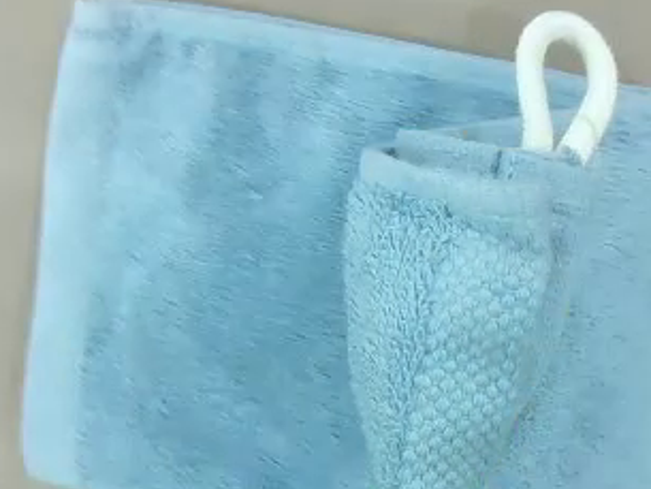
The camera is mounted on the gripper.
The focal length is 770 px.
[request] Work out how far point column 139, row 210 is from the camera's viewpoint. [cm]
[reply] roughly 24.9 cm
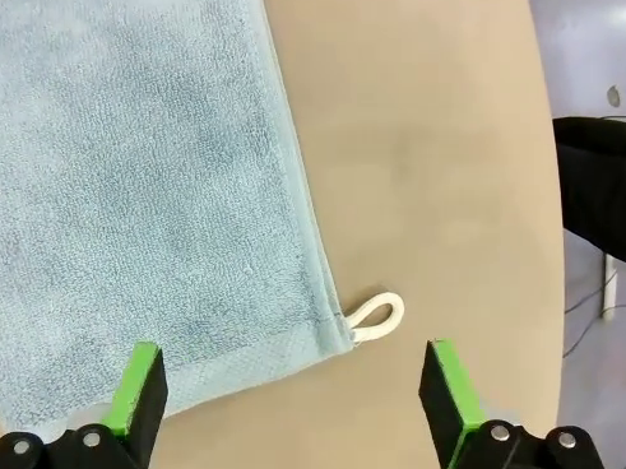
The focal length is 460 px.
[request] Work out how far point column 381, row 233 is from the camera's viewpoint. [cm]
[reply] roughly 21.2 cm
